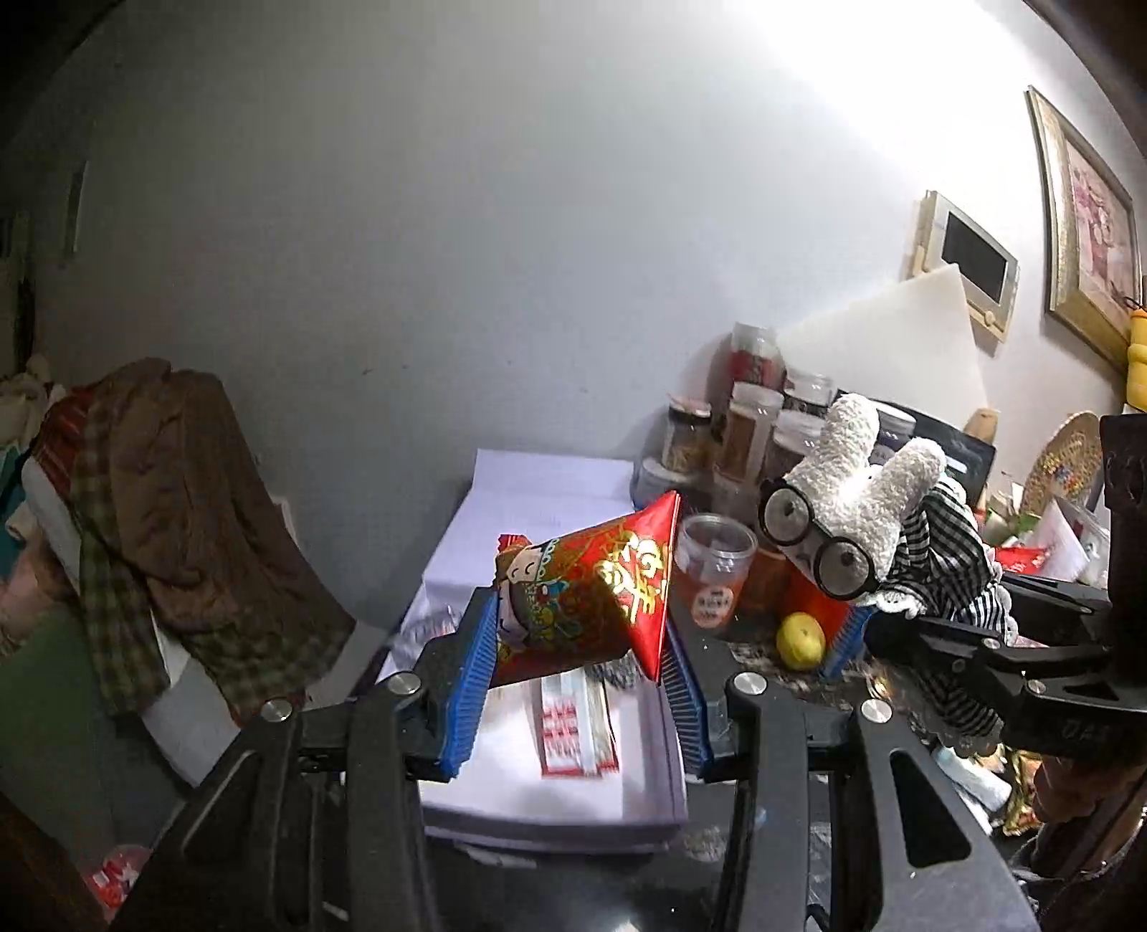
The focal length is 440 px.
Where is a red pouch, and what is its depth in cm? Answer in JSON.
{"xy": [588, 596], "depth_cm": 10.1}
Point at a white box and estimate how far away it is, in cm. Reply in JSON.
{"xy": [544, 782], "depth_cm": 27.6}
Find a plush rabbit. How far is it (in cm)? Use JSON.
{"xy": [853, 517], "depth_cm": 11.6}
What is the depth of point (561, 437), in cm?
62.8
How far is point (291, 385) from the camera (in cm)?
65.3
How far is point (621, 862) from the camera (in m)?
0.22
